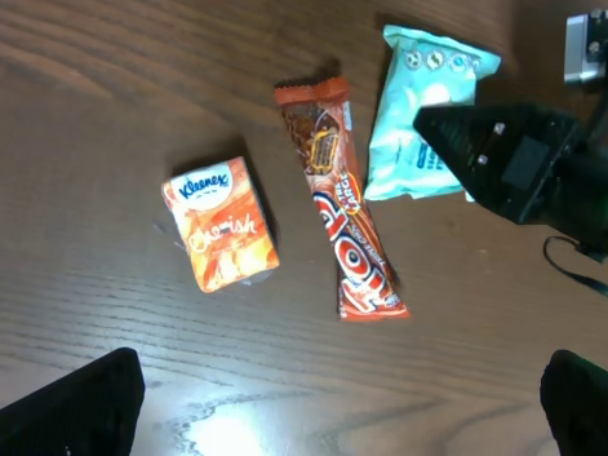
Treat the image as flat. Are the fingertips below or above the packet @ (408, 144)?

Below.

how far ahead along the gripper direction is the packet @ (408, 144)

Approx. 22.1 cm.

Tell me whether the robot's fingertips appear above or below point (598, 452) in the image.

Above.

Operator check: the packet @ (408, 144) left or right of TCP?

Right.

